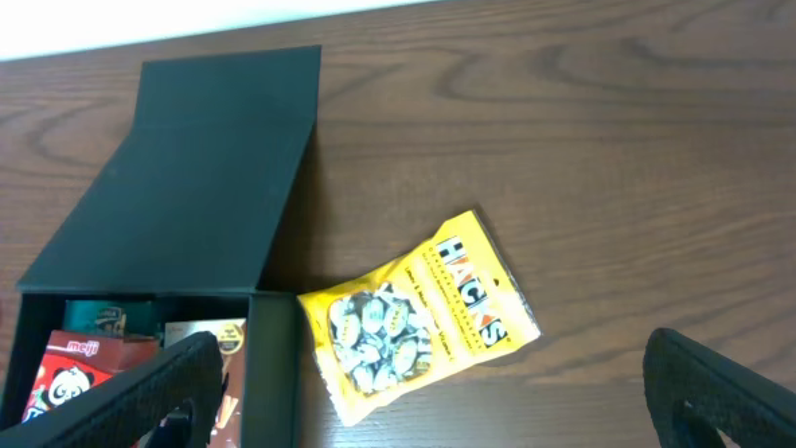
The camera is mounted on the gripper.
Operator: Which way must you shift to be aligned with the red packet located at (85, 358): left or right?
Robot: left
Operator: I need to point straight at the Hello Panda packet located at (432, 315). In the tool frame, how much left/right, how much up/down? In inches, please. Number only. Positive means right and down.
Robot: (0.1, 5.8)
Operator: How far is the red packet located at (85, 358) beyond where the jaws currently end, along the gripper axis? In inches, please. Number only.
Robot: 6.3
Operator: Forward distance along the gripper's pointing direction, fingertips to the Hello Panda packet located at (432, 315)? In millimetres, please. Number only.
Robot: 199
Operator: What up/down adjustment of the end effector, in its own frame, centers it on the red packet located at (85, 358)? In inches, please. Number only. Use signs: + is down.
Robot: 6.1
